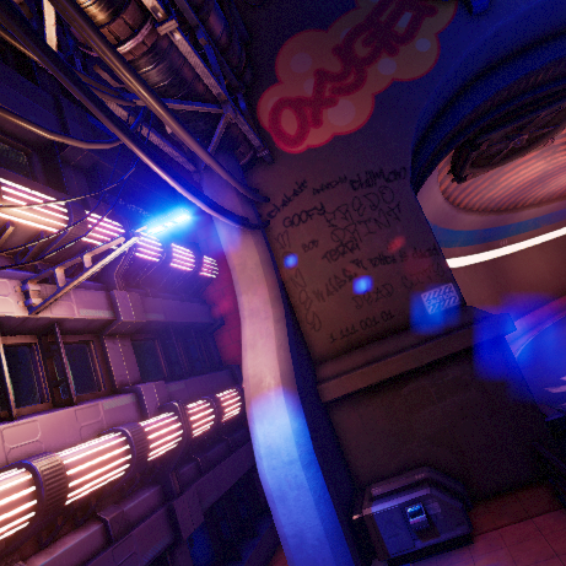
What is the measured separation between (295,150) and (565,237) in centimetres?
4532

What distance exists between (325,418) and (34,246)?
24.5 feet

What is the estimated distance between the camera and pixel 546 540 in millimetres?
6962

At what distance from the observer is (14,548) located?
576cm

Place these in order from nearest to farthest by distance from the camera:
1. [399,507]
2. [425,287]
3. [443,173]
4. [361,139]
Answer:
1. [399,507]
2. [425,287]
3. [361,139]
4. [443,173]

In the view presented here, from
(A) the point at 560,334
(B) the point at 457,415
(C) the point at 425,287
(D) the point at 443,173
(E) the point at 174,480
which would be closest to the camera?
(E) the point at 174,480

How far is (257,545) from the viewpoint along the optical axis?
10867 mm

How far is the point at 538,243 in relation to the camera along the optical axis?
42.1 m

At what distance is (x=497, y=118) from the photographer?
15858 millimetres

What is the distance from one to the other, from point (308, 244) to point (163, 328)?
4777mm

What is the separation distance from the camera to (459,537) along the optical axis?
314 inches

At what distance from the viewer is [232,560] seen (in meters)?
10.2

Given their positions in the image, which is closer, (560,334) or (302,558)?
(302,558)

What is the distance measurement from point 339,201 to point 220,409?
6.71 metres

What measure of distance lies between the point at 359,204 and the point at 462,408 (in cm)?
625

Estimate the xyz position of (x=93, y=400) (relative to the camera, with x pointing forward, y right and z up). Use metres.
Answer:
(8.08, -3.60, -2.26)

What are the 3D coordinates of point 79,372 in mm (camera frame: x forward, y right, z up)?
(8690, -4168, -1841)

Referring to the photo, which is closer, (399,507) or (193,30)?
(399,507)

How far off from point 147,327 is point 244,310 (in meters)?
2.78

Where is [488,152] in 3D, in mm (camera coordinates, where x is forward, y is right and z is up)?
(19007, 10562, 6696)

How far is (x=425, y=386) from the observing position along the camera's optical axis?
10.00 m

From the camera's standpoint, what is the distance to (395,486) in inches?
345
